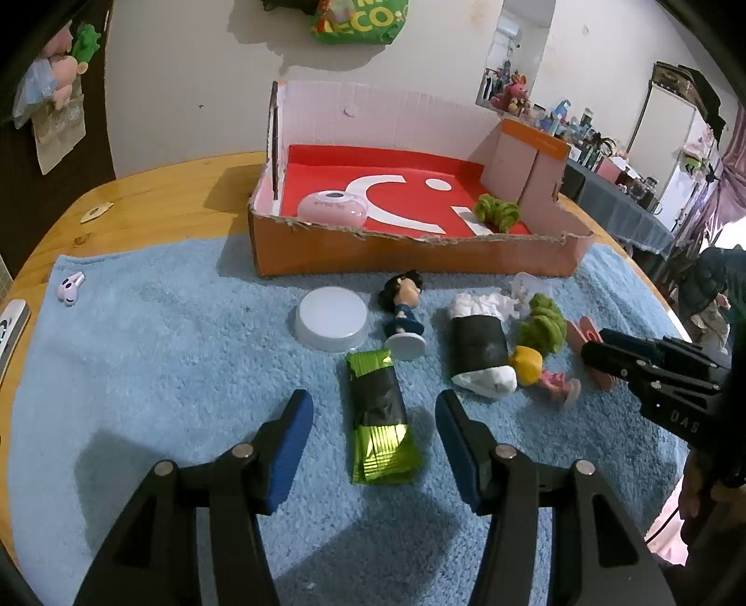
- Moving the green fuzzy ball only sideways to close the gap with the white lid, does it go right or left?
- Left.
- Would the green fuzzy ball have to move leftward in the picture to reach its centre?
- Yes.
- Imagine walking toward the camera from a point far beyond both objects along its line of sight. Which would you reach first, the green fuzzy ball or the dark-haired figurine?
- The green fuzzy ball.
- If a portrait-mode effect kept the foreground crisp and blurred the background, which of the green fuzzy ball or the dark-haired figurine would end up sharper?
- The dark-haired figurine.
